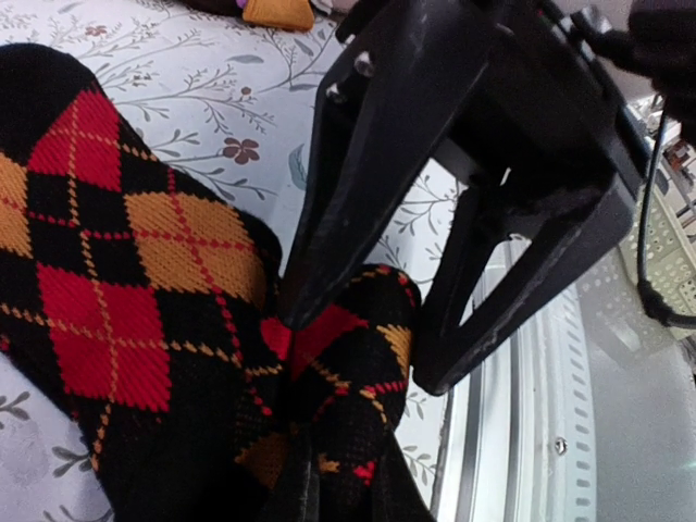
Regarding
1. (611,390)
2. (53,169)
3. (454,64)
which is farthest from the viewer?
(611,390)

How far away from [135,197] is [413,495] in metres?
0.110

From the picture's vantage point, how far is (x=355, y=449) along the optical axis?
7.3 centimetres

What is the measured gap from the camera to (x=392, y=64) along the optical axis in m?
0.062

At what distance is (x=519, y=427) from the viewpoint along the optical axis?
0.497 ft

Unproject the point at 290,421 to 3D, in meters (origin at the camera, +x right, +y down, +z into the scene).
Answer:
(-0.014, 0.044, 0.092)

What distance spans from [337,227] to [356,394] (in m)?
0.039

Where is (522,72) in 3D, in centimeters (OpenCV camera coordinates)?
(4.0, -4.1, 7.0)

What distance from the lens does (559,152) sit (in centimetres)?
8.7

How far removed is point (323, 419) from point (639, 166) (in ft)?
0.391

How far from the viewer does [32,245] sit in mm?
82

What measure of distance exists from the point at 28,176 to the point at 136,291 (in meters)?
0.058

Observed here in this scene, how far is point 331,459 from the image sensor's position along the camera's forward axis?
73 millimetres

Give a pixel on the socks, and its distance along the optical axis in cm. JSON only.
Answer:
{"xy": [131, 283], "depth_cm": 9.0}

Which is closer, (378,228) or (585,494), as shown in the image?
(378,228)

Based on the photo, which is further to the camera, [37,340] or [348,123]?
[348,123]

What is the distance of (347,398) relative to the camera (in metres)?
0.082

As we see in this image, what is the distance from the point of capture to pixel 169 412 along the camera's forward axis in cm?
7.6
